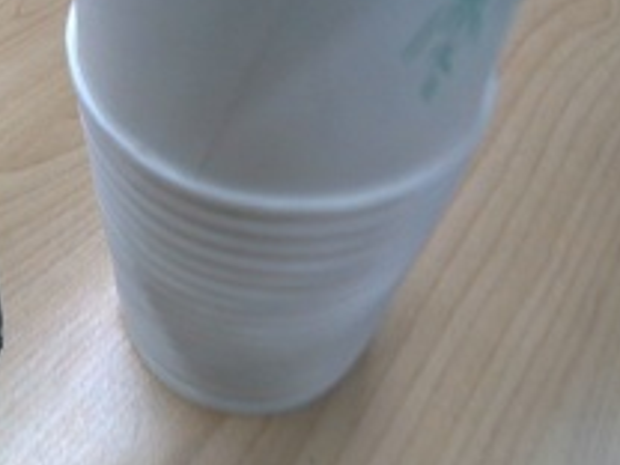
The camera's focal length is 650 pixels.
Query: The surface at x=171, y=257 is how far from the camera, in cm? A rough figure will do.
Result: 11 centimetres
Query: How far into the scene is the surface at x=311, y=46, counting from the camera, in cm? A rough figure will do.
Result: 7 centimetres
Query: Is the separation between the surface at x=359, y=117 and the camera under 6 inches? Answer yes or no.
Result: Yes
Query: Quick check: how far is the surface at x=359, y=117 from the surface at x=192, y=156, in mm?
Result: 23 millimetres
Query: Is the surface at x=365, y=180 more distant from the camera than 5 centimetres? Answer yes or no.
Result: Yes
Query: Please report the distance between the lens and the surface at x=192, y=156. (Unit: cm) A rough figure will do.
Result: 9 centimetres
